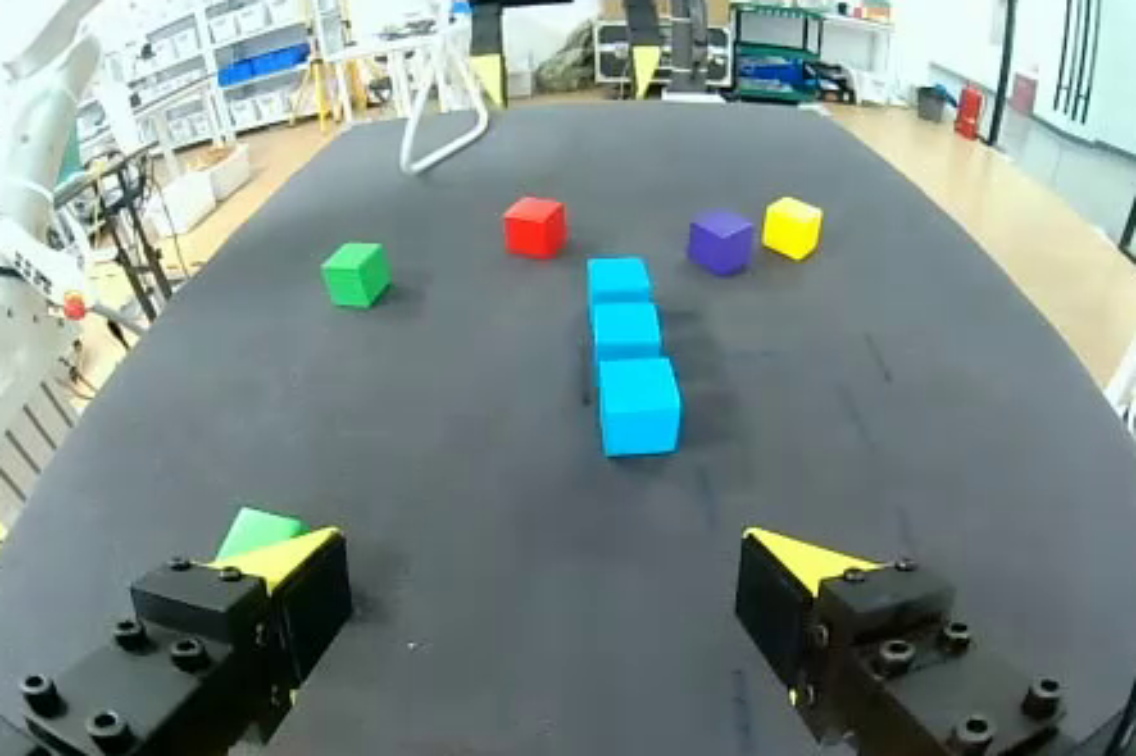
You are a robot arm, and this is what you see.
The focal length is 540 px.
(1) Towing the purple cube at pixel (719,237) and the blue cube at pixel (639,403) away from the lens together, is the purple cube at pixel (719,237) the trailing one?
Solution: No.
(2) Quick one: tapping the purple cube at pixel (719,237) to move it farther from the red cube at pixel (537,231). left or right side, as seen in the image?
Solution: Left.
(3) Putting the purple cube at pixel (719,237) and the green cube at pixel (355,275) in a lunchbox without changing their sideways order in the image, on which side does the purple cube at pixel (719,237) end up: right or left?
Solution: Right.
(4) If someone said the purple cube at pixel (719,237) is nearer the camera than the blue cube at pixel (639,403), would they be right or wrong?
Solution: Wrong.
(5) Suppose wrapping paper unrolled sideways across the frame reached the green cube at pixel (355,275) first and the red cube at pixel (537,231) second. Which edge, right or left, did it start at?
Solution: Left.
